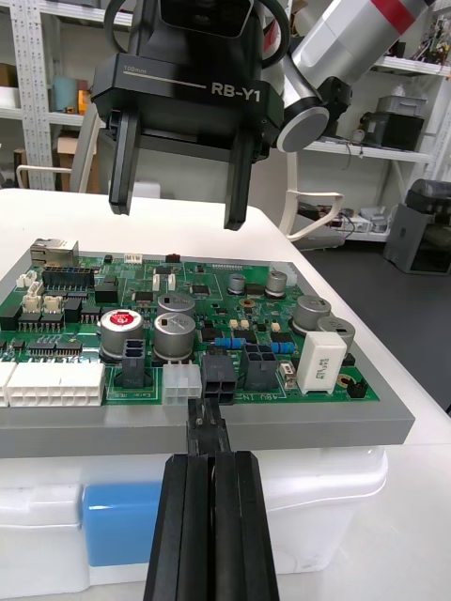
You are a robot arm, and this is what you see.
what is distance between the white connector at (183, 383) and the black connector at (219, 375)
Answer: about 1.4 cm
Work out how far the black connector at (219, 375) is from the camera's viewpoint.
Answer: about 13.9 cm
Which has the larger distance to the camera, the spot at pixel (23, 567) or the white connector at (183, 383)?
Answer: the spot at pixel (23, 567)
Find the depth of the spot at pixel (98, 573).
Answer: about 20.4 cm
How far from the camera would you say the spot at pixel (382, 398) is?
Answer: about 15.6 cm
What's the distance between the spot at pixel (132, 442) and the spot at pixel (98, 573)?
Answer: about 13.0 cm
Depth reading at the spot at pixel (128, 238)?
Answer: about 75.8 cm
